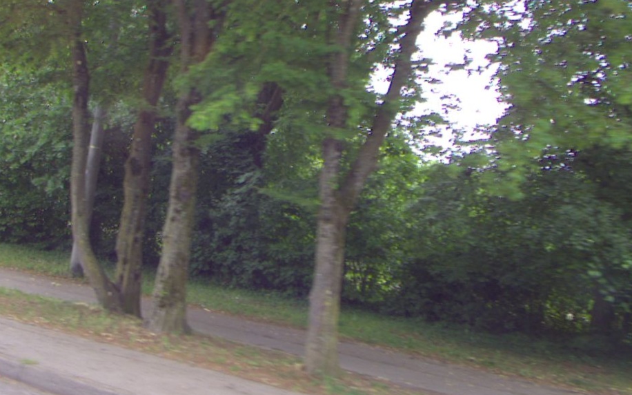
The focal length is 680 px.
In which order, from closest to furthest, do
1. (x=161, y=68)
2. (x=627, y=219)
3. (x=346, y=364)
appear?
1. (x=346, y=364)
2. (x=161, y=68)
3. (x=627, y=219)

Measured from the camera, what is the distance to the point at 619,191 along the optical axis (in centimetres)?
1252

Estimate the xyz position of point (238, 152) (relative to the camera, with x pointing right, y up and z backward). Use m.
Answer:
(-2.06, 1.12, -17.71)

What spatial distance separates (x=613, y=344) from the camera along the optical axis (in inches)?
543

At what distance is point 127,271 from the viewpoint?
965cm

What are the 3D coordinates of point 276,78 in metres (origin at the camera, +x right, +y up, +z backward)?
(-0.44, 1.19, -7.16)

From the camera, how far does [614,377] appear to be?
12255 mm

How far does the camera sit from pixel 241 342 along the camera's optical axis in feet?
31.9

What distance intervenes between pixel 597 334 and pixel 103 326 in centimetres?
1084

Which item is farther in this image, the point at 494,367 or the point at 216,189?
the point at 216,189

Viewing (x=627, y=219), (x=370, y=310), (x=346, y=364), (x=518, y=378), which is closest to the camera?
(x=346, y=364)

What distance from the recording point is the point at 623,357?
1397 cm

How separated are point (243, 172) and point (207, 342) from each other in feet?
30.2

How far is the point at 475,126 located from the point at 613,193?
3.05m

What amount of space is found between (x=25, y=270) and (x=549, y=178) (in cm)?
1142

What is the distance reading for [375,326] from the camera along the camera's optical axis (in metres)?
14.1

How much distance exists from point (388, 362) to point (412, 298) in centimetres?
547

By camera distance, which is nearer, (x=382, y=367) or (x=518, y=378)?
(x=382, y=367)

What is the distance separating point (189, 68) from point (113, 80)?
3.06m

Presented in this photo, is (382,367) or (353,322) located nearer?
(382,367)

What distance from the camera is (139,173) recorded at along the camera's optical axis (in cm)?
976

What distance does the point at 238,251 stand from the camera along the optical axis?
17.0m

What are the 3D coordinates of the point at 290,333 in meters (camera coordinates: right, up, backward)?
(-0.47, -2.30, -12.05)
